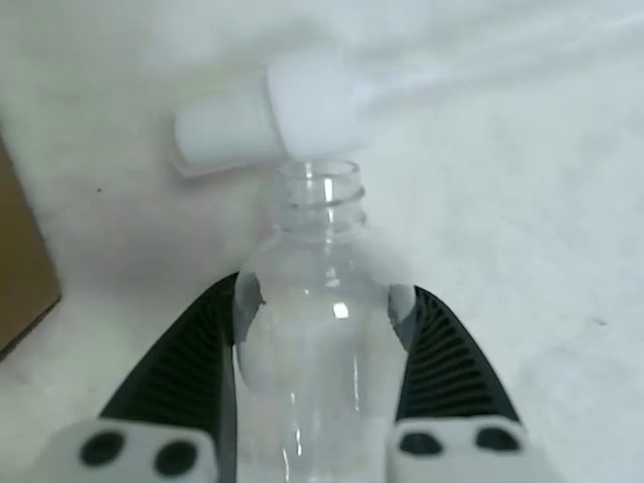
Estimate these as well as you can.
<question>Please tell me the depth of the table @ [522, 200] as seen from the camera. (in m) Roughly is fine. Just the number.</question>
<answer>0.12</answer>
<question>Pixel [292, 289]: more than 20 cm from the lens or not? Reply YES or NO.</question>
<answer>NO</answer>
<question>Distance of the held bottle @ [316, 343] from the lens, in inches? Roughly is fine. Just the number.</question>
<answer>5</answer>
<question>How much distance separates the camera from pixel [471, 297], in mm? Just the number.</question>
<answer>133</answer>
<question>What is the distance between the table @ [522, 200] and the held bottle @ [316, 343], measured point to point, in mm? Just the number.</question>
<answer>69</answer>
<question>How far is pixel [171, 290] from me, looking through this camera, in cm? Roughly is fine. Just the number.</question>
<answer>14</answer>
